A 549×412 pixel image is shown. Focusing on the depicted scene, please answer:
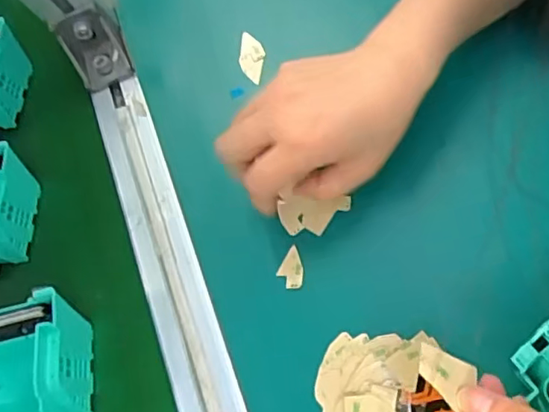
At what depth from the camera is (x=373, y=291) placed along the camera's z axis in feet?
1.10

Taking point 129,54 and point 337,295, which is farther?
point 129,54

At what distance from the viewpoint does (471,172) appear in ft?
1.14

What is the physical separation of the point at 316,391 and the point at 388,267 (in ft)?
0.27

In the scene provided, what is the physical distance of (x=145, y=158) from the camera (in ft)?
1.32

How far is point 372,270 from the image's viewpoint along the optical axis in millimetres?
340

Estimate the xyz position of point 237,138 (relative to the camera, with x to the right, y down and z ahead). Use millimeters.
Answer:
(-20, -38, 317)

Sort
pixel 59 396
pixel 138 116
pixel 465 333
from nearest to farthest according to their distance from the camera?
pixel 465 333 → pixel 59 396 → pixel 138 116

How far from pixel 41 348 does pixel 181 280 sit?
0.08 m

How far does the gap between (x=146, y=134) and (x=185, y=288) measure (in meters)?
0.12

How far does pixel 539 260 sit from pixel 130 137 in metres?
0.29

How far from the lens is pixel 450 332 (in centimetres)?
31.2

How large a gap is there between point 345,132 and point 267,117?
4.5 centimetres

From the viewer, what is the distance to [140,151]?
0.41 m

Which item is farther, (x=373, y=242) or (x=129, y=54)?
(x=129, y=54)

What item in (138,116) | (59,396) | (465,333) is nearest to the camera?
(465,333)

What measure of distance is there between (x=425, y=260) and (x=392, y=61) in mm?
123

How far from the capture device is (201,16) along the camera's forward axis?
45.6 centimetres

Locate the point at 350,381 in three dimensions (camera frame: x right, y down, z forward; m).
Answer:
(0.044, 0.098, 0.319)

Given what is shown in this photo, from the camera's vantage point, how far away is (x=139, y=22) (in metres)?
0.44

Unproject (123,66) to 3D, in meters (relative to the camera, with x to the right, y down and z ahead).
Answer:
(-0.111, -0.105, 0.433)

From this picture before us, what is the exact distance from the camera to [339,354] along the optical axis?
1.076 feet
